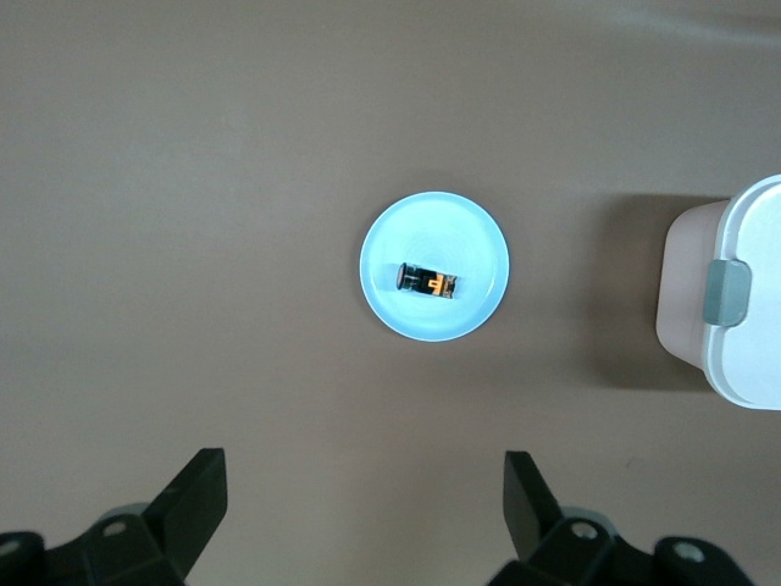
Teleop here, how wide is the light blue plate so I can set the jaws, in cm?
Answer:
approx. 18.9cm
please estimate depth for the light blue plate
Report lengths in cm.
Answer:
approx. 59.7cm
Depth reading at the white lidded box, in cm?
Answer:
approx. 47.3cm
